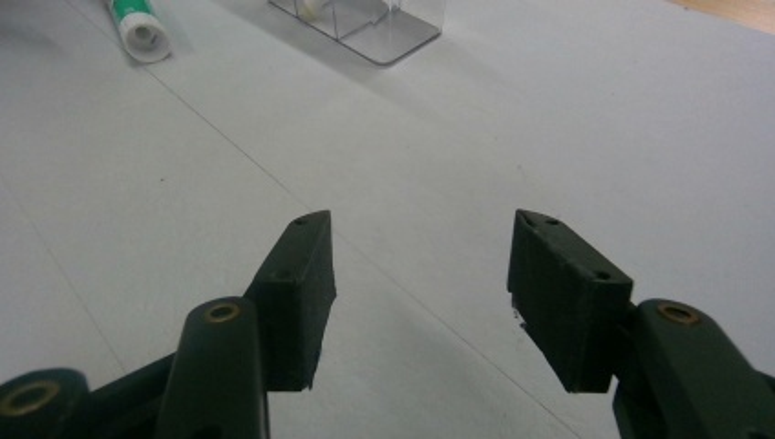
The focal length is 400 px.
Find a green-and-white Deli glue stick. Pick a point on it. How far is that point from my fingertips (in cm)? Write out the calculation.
Where the fingertips would meet: at (418, 242), depth: about 11.2 cm
Green-and-white Deli glue stick: at (141, 30), depth: about 23.6 cm
Forward = object depth - fingertip depth = 23.6 - 11.2 = 12.4 cm
Right of the fingertips: about -15.6 cm
Down from the fingertips: about -11.9 cm
Straight-line distance = sqrt(forward^2 + right^2 + down^2) = sqrt(12.4^2 + (-15.6)^2 + (-11.9)^2) = 23.2 cm
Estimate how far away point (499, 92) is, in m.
0.229
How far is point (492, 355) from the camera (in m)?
0.145
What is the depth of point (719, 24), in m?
0.268
